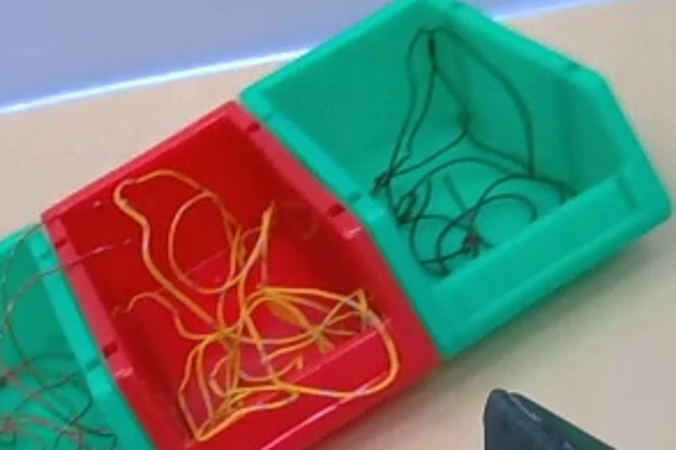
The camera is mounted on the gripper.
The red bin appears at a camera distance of 0.375m.
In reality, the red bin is 0.119m wide.
